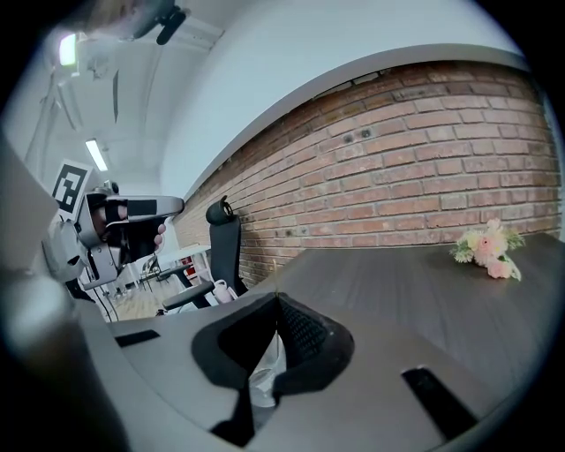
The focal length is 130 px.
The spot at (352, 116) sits 0.392 m from the camera.
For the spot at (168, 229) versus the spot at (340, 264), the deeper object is the spot at (168, 229).
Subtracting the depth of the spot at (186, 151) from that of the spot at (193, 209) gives 0.501 m.
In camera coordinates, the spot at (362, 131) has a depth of 0.391 m.
